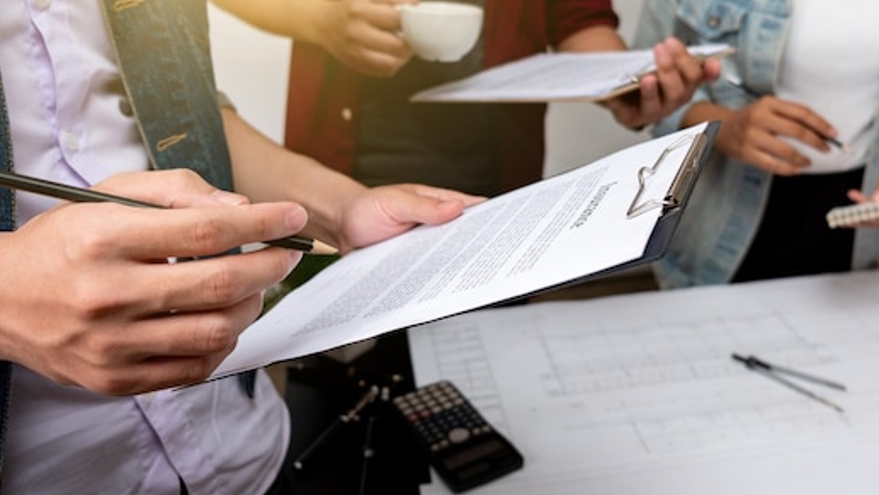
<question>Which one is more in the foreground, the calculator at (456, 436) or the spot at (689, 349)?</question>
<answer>The calculator at (456, 436)</answer>
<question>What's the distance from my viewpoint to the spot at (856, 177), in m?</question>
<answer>1.215 m</answer>
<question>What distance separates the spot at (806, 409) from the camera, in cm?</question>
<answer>86.9 cm</answer>
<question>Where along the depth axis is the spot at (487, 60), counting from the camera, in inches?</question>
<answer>41.2 in</answer>
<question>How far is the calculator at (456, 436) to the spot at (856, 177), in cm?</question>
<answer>65.0 cm</answer>
